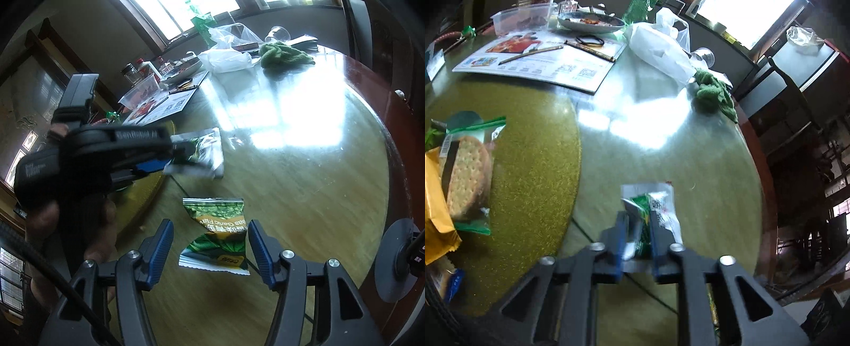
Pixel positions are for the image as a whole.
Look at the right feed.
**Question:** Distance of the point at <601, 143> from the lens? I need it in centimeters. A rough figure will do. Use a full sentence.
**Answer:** From the viewpoint of this photo, the point at <601, 143> is 16 centimeters away.

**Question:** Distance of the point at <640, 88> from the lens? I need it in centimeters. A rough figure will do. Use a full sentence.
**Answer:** From the viewpoint of this photo, the point at <640, 88> is 22 centimeters away.

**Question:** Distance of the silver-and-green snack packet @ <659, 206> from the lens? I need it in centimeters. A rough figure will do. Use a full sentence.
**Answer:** From the viewpoint of this photo, the silver-and-green snack packet @ <659, 206> is 12 centimeters away.

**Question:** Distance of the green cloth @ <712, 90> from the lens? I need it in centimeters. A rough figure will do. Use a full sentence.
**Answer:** From the viewpoint of this photo, the green cloth @ <712, 90> is 25 centimeters away.

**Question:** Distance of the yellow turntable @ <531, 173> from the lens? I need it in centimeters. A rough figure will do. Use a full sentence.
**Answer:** From the viewpoint of this photo, the yellow turntable @ <531, 173> is 12 centimeters away.

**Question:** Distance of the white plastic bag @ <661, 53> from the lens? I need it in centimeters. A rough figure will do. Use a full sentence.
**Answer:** From the viewpoint of this photo, the white plastic bag @ <661, 53> is 21 centimeters away.

